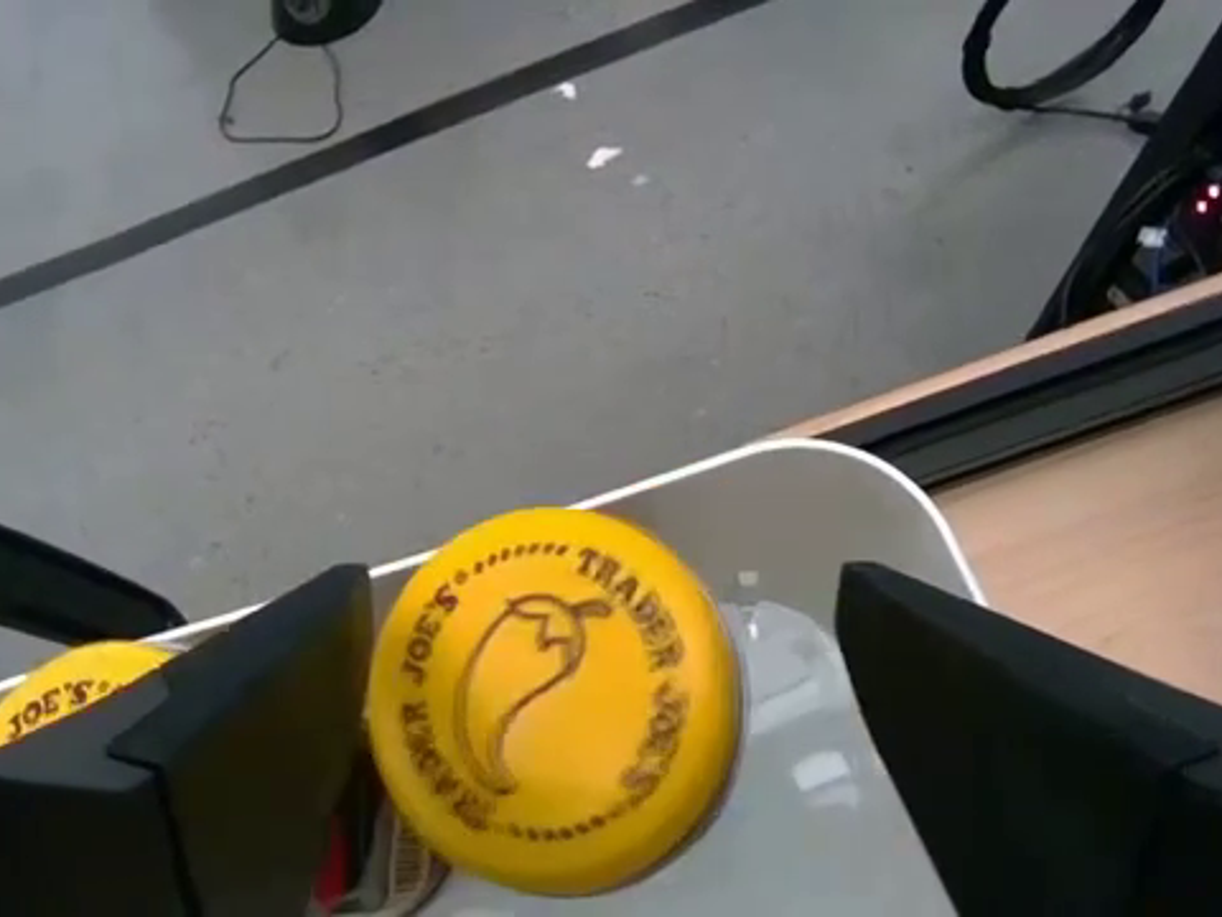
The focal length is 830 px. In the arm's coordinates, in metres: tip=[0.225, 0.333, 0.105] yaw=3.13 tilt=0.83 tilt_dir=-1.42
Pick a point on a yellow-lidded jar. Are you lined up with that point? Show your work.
Yellow-lidded jar: at (553, 701)
Going straight down, the gripper lands at: (597, 610)
Offset right in the image ~ -0.005 m
Offset up in the image ~ -0.012 m
Image right, in the arm's axes = (cos(yaw), sin(yaw)) = (cos(3.13), sin(3.13)) = (-1.000, 0.012)
Image up, in the arm's axes = (-sin(yaw), cos(yaw)) = (-0.012, -1.000)
Move = offset right * image right + offset up * image up = -0.005 * (-1.000, 0.012) + (-0.012) * (-0.012, -1.000) = (0.005, 0.012) m
Goal = tip + move = (0.225, 0.333) + (0.005, 0.012) = (0.230, 0.345) m
Distance to move = sqrt(0.005**2 + 0.012**2) = 0.013 m
Lined up (within 0.02 m)? 0.013 < 0.02, so yes
